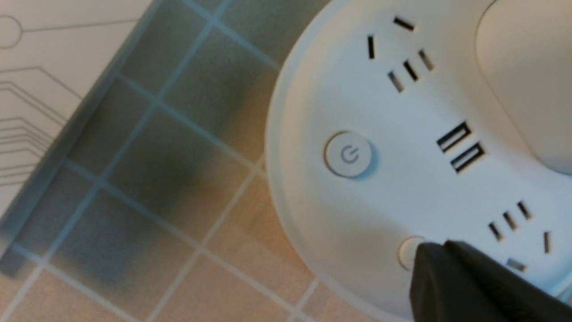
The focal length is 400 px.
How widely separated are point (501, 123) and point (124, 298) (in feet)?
0.506

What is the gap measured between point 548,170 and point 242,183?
111 mm

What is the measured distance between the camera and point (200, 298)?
163 mm

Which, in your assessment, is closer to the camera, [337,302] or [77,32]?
[77,32]

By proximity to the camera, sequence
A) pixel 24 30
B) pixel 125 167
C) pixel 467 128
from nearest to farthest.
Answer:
pixel 24 30 → pixel 467 128 → pixel 125 167

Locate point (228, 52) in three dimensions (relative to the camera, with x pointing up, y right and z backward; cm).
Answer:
(4.5, -2.6, -15.9)

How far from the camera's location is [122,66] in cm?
15.6

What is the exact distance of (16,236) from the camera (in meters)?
0.156

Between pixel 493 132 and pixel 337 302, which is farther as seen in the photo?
pixel 337 302

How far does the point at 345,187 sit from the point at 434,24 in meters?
0.062

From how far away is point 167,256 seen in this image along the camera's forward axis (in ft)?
0.529

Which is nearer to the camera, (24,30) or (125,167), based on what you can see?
(24,30)

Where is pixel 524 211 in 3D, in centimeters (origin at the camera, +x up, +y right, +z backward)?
(-1.5, 8.0, -14.1)

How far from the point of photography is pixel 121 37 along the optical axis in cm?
12.0

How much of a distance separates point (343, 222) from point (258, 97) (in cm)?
6.1

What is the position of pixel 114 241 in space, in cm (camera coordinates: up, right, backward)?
(-2.9, -7.0, -15.9)

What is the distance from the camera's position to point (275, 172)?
137 mm

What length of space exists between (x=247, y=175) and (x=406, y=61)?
0.073m

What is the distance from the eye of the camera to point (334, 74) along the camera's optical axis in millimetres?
133

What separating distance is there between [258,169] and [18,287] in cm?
10.3

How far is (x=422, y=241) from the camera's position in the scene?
13.7 cm

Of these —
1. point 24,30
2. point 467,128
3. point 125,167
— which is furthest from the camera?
point 125,167

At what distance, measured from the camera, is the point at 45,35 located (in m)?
0.118
